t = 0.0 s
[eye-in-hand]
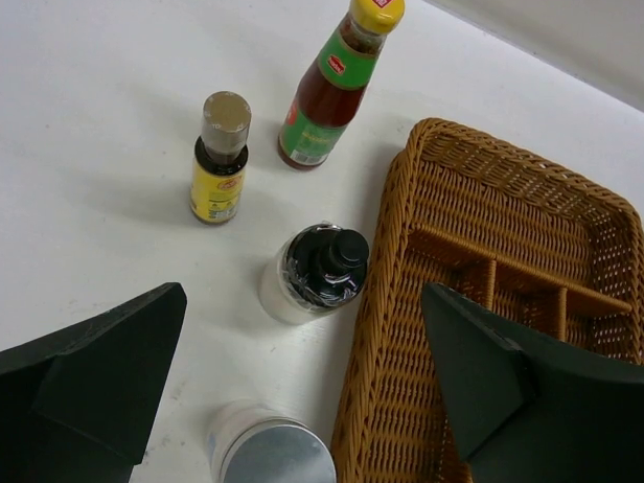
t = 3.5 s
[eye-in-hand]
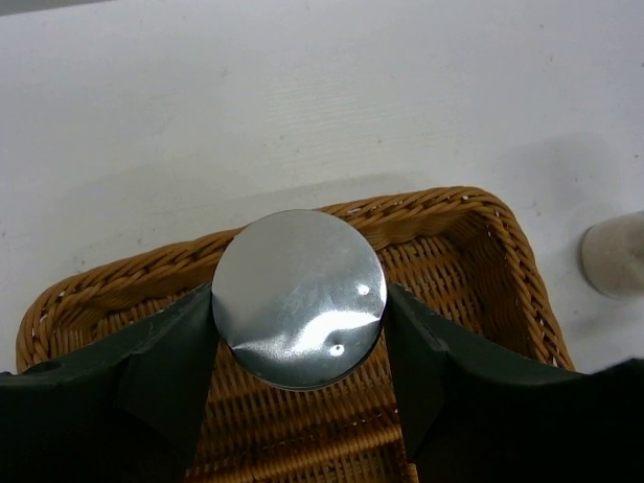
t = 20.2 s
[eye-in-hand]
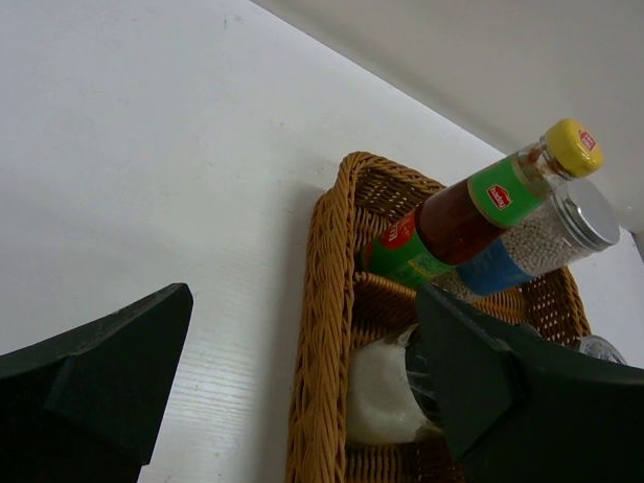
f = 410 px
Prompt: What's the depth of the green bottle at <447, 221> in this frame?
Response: 270 mm

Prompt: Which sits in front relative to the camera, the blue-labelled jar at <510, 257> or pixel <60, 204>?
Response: Pixel <60, 204>

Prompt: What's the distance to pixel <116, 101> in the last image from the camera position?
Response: 313 mm

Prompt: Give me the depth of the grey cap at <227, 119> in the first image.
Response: 234 mm

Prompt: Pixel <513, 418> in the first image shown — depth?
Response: 81 mm

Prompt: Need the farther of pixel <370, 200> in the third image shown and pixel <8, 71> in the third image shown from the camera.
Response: Pixel <370, 200> in the third image shown

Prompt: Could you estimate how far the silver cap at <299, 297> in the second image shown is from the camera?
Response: 131 mm

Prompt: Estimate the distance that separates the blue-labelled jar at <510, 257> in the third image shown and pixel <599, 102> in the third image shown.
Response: 420 mm

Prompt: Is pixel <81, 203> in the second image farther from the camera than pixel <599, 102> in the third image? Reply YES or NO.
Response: NO

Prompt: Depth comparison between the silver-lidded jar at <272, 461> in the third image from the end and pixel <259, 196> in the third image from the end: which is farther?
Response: Pixel <259, 196> in the third image from the end

